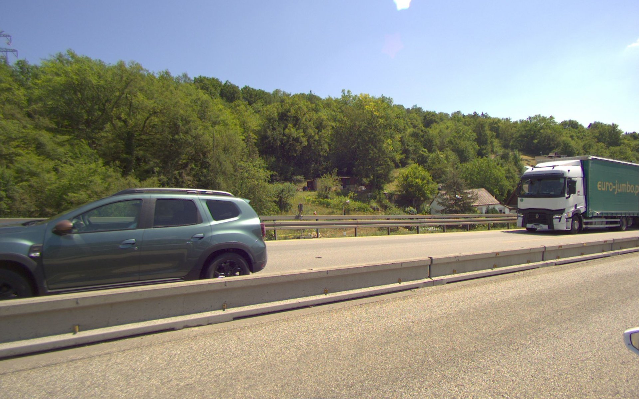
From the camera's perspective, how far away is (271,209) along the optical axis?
223 inches

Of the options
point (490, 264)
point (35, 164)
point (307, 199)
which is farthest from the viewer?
point (307, 199)

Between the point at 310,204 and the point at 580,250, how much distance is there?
2162 inches

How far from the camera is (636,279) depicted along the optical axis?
643cm

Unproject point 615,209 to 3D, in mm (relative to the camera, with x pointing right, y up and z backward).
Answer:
(17512, -431, -19530)

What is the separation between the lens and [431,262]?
6127 mm

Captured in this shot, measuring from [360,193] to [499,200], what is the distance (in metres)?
31.6

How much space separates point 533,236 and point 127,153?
53289 millimetres

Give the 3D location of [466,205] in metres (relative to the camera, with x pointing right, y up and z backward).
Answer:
(22.63, -0.54, -51.17)

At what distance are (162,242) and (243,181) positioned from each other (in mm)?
43048

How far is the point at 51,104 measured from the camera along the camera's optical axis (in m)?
48.5

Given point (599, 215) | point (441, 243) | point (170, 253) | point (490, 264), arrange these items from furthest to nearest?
point (599, 215)
point (441, 243)
point (490, 264)
point (170, 253)

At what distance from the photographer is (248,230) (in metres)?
5.30

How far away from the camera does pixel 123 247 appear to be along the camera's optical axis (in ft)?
14.4

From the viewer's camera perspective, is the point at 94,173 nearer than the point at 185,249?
No

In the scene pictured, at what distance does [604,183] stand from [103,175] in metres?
46.4

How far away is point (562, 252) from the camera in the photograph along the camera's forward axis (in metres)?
8.74

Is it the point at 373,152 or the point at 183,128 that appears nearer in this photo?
the point at 183,128

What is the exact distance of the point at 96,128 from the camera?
176 feet

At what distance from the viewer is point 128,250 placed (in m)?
4.41

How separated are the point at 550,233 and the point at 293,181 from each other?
61139mm

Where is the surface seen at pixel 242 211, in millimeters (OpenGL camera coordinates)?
(-1438, -174, -5941)

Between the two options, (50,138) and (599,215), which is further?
(50,138)
